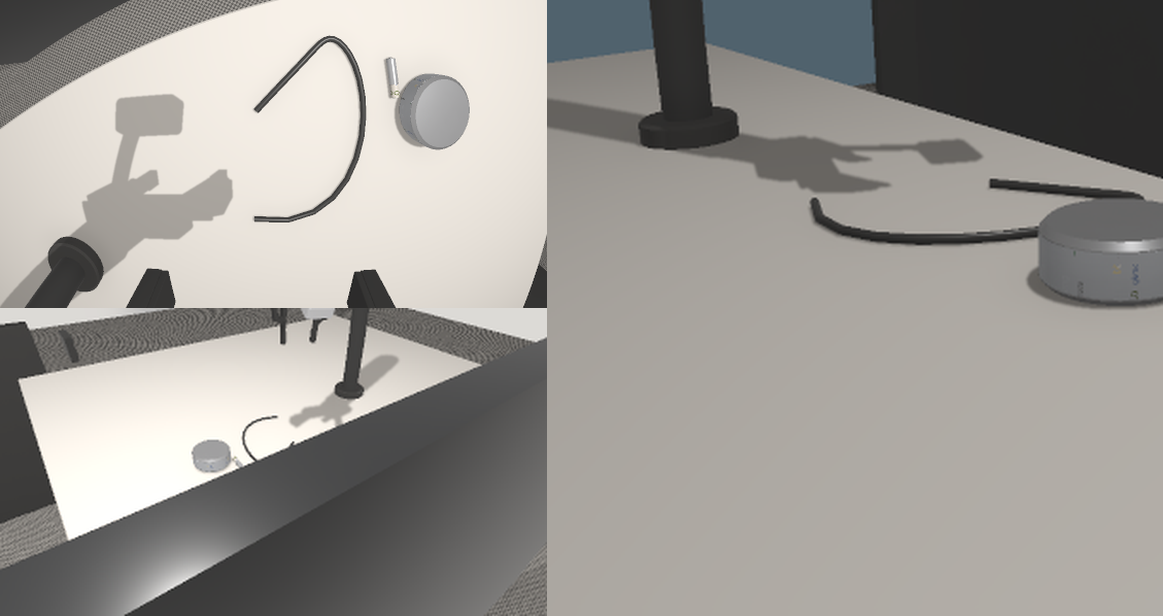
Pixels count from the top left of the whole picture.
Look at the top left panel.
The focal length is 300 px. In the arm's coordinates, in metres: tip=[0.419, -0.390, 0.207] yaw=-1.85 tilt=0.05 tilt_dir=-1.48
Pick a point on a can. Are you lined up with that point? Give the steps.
Can: at (435, 110)
Where the gripper would land: (252, 128)
Error right in the picture ≈ 0.196 m
Error up in the picture ≈ 0.032 m
Picture right, in the arm's axes = (cos(yaw), sin(yaw)) = (cos(-1.85), sin(-1.85)) = (-0.276, -0.961)
Picture up, in the arm's axes = (-sin(yaw), cos(yaw)) = (0.961, -0.276)
Move = error right × picture right + error up × picture up = 0.196 × (-0.276, -0.961) + 0.032 × (0.961, -0.276) = (-0.023, -0.197) m
Target = tip + move = (0.419, -0.390) + (-0.023, -0.197) = (0.396, -0.587) m
Distance to move = √((-0.023)² + (-0.197)²) = 0.198 m
Lined up (within 0.02 m)? 0.198 ≥ 0.02, so no
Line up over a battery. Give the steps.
Battery: at (392, 77)
Where the gripper would land: (252, 128)
Error right in the picture ≈ 0.152 m
Error up in the picture ≈ 0.061 m
Picture right, in the arm's axes = (cos(yaw), sin(yaw)) = (cos(-1.85), sin(-1.85)) = (-0.276, -0.961)
Picture up, in the arm's axes = (-sin(yaw), cos(yaw)) = (0.961, -0.276)
Move = error right × picture right + error up × picture up = 0.152 × (-0.276, -0.961) + 0.061 × (0.961, -0.276) = (0.017, -0.163) m
Target = tip + move = (0.419, -0.390) + (0.017, -0.163) = (0.436, -0.553) m
Distance to move = √(0.017² + (-0.163)²) = 0.164 m
Lined up already (within 0.02 m)? 0.164 ≥ 0.02, so no
